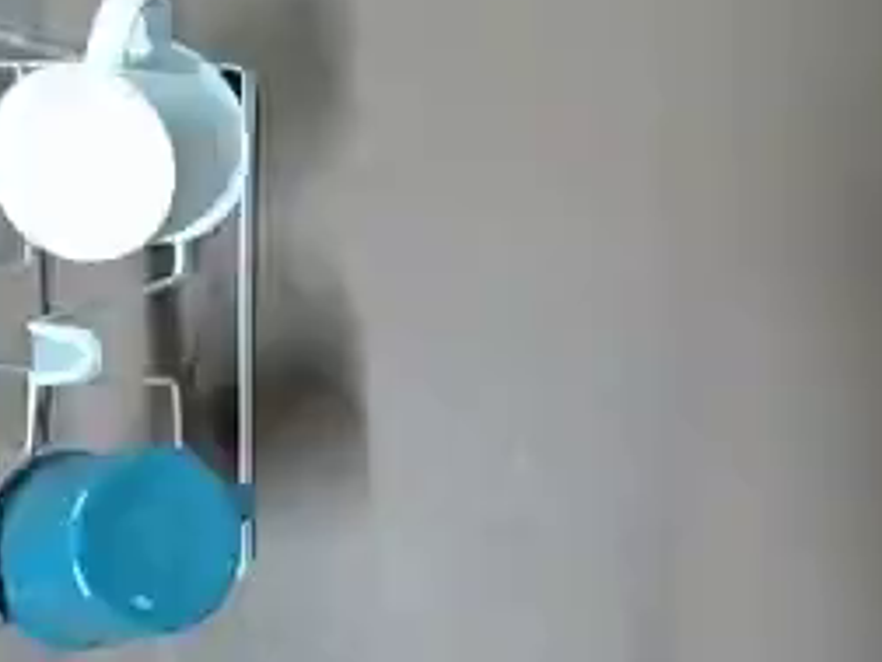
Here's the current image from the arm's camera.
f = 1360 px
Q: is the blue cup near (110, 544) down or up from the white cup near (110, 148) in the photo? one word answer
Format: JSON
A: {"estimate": "down"}
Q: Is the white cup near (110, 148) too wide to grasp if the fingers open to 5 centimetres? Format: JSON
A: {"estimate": true}
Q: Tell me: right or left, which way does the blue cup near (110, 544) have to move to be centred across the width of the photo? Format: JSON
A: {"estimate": "right"}
